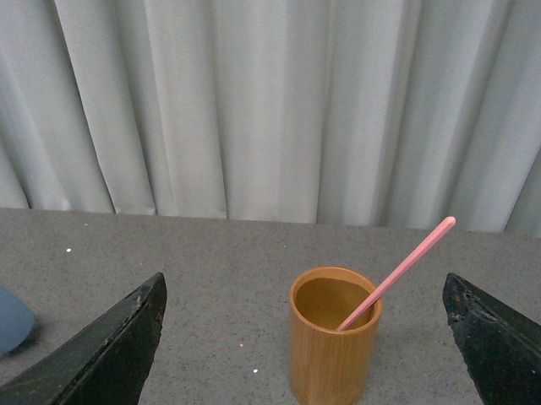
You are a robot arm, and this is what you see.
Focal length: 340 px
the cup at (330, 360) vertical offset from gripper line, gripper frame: 20 cm down
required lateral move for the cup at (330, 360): Right
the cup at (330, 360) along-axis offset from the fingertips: 11 cm
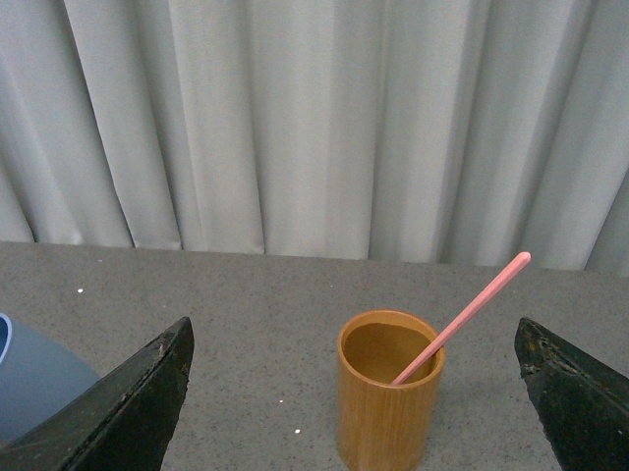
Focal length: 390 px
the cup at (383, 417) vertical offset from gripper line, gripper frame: 19 cm down
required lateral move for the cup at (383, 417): Right
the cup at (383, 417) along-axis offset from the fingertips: 11 cm
